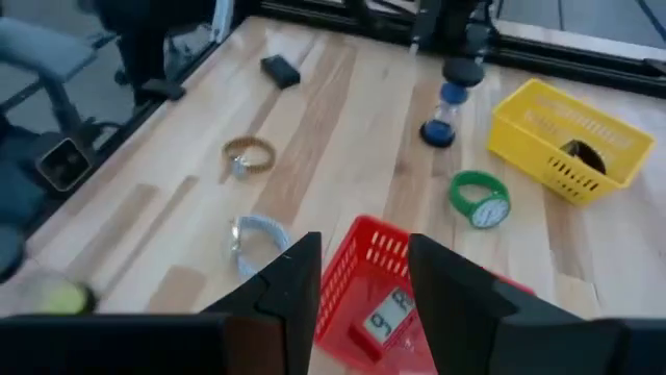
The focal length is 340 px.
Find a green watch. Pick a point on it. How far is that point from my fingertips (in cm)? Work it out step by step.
Where the fingertips would meet: pixel (367, 248), depth ≈ 10.9 cm
Green watch: pixel (486, 211), depth ≈ 34.4 cm
Ahead = object depth − fingertip depth = 34.4 − 10.9 = 23.5 cm
Right of the fingertips ≈ 14.4 cm
Down from the fingertips ≈ 0.3 cm
Straight-line distance = √(ahead² + right² + down²) = √(23.5² + 14.4² + 0.3²) = 27.6 cm
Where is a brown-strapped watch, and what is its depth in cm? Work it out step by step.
Pixel: (241, 144)
Edges: (229, 160), (274, 148)
Size in the image = √((274 − 229)² + (160 − 148)²) = 47 px
True size ≈ 5.5 cm
Distance from the camera = focal length × true size / size in the image = 340 × 5.5 / 47 = 39.8 cm
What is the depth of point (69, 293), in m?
0.282
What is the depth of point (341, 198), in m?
0.371
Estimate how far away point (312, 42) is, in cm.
57.1
